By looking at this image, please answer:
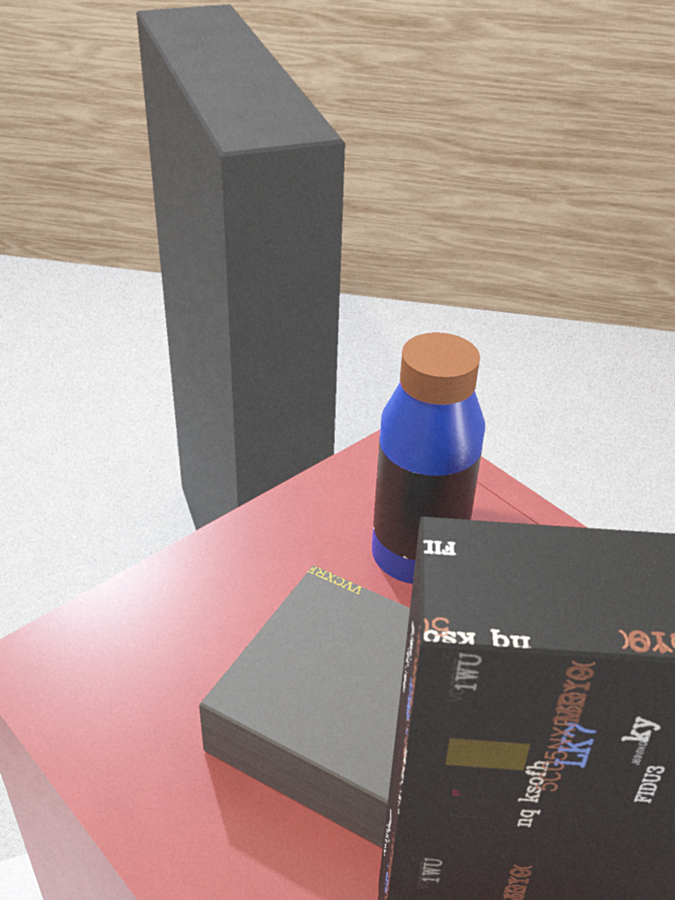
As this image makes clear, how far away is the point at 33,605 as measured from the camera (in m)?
2.021

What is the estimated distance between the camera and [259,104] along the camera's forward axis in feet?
4.378

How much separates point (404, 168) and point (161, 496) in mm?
1118

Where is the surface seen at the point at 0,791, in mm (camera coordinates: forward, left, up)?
(1704, 573, -581)

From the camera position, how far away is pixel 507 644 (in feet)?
0.646

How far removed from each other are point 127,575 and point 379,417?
2.099 metres

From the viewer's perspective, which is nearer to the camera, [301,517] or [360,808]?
[360,808]

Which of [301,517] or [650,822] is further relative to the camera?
[301,517]

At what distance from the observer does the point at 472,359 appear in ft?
1.251

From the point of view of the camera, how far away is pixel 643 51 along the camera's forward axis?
2.402 meters

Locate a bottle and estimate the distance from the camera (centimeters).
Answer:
(426, 446), 38.8 centimeters

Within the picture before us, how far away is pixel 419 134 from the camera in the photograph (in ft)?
8.611

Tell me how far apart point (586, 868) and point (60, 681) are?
0.223 metres

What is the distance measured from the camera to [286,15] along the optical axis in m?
2.488

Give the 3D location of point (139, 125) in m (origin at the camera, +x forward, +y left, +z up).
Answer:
(2.740, 0.542, 0.888)

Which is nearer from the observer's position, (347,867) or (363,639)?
(347,867)

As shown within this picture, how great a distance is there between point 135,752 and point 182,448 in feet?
5.899

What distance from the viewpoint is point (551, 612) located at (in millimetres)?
204
